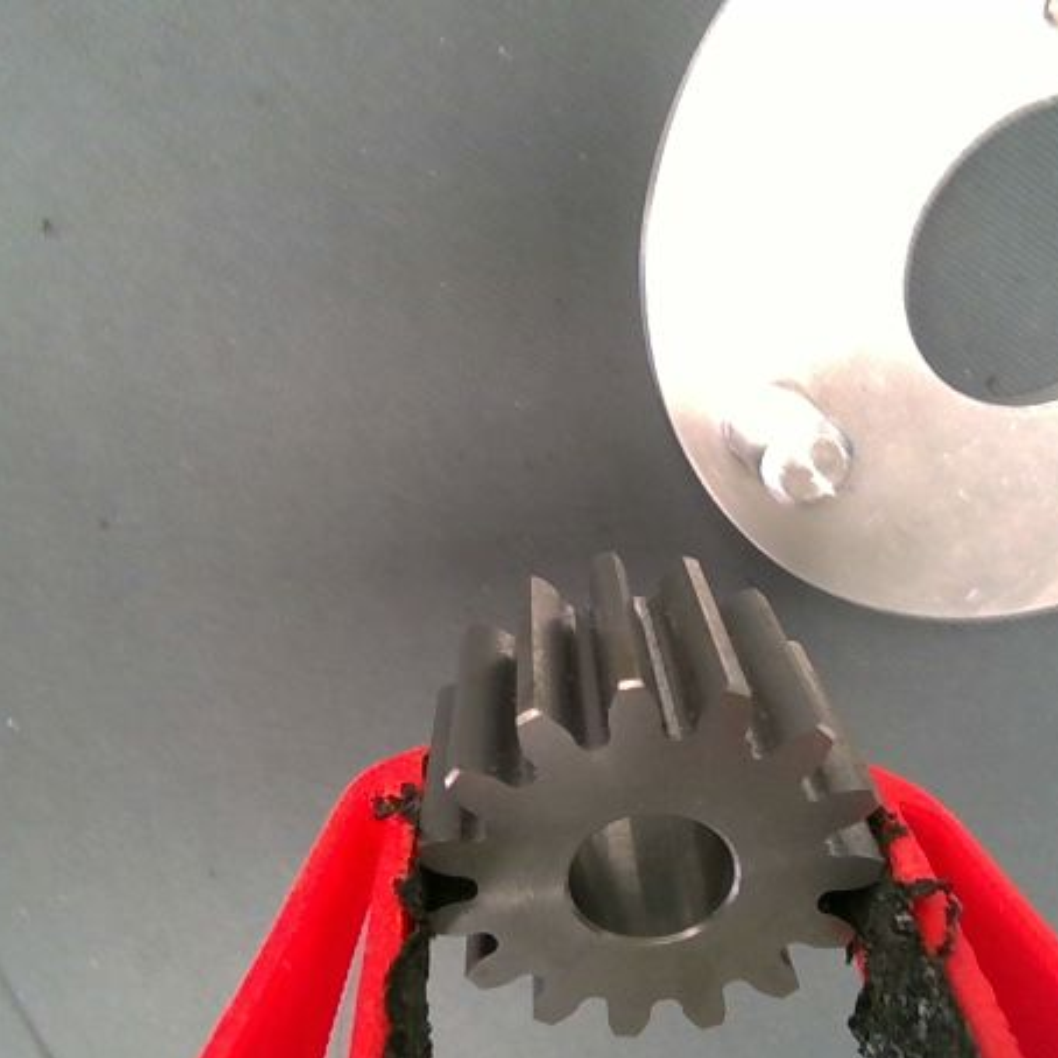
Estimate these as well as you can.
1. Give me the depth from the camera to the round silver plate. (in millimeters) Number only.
144
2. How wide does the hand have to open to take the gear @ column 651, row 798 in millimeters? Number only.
38
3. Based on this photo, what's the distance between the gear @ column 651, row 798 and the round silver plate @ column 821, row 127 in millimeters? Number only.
117
